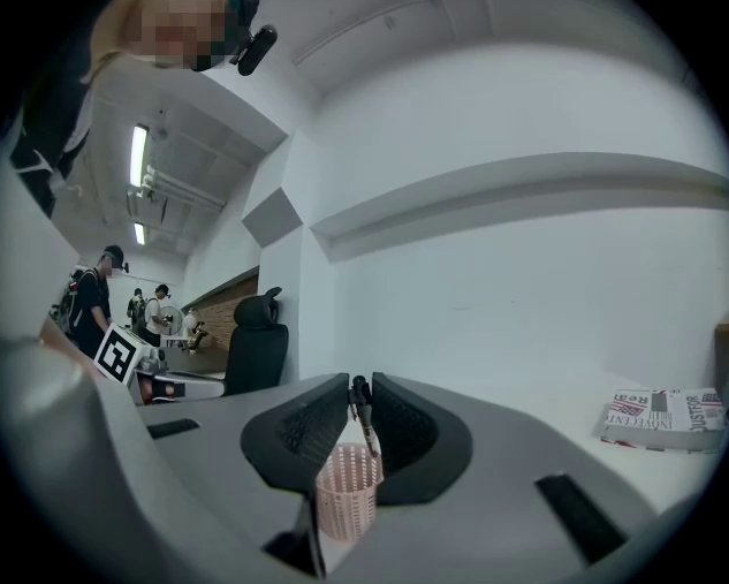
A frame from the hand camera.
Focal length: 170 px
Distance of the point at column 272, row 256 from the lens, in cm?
It's about 88.2 centimeters away.

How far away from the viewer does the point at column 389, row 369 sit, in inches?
26.2 inches.

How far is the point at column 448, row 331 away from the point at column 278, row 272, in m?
That's roughly 0.812 meters.

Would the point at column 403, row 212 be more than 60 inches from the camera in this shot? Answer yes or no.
No

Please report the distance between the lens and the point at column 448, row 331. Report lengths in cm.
57.9 centimeters.

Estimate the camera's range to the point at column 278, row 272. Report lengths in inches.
Roughly 32.4 inches.

